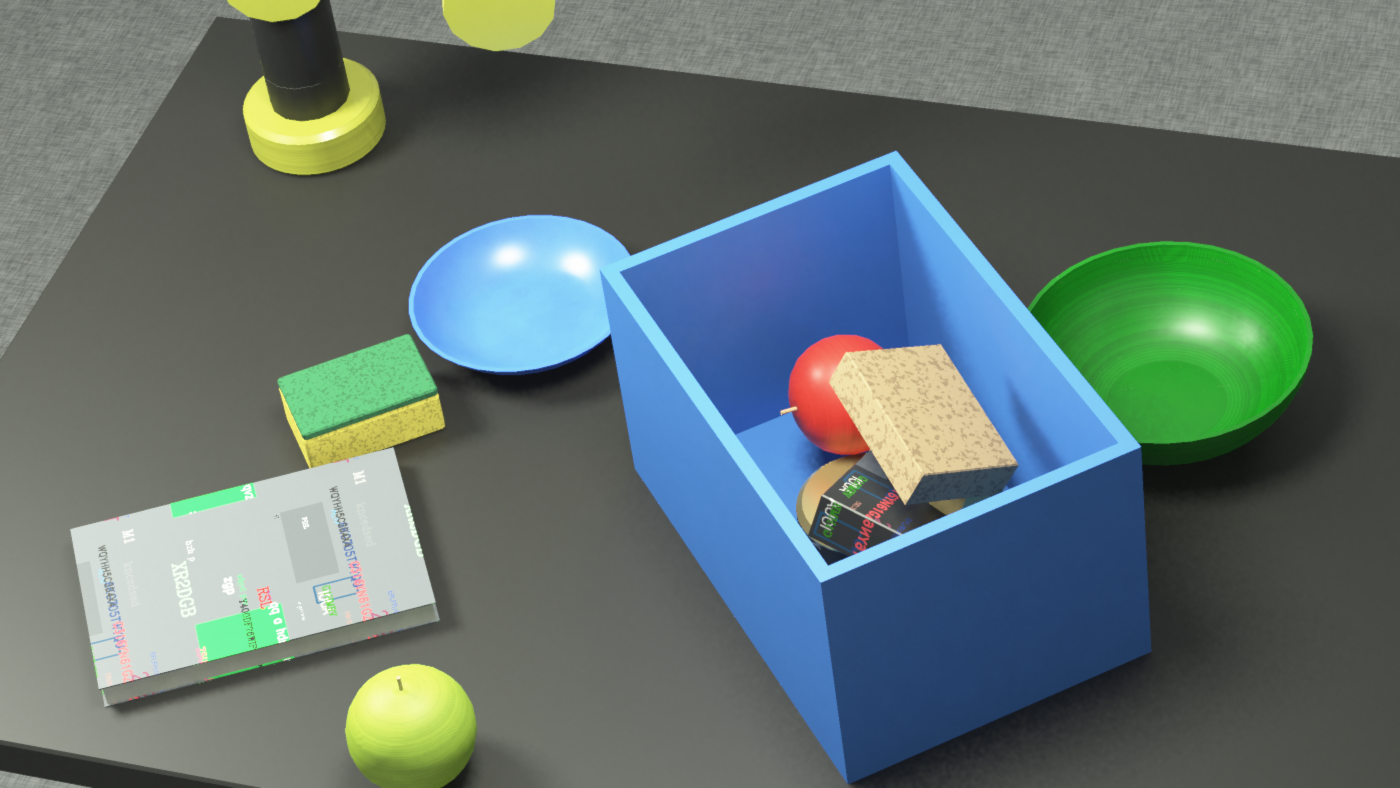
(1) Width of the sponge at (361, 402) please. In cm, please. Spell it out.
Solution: seven centimetres
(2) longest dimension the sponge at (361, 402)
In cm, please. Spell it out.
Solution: nine centimetres
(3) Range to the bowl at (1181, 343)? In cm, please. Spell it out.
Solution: two hundred forty-six centimetres
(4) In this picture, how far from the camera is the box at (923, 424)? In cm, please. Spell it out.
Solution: two hundred twenty-five centimetres
